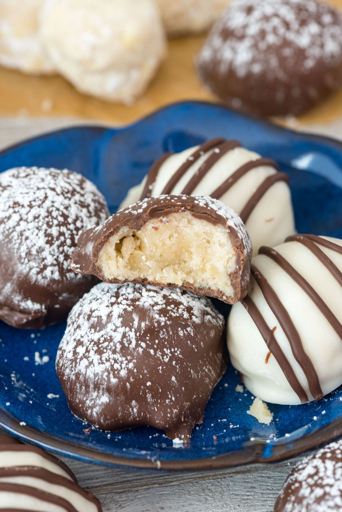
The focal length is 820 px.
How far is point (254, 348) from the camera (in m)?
0.18
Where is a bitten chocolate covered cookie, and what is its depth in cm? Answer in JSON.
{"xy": [171, 246], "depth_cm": 17.9}
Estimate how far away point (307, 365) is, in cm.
17.4
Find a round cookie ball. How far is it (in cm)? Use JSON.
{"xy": [227, 185], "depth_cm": 19.9}
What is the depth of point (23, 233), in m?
0.19
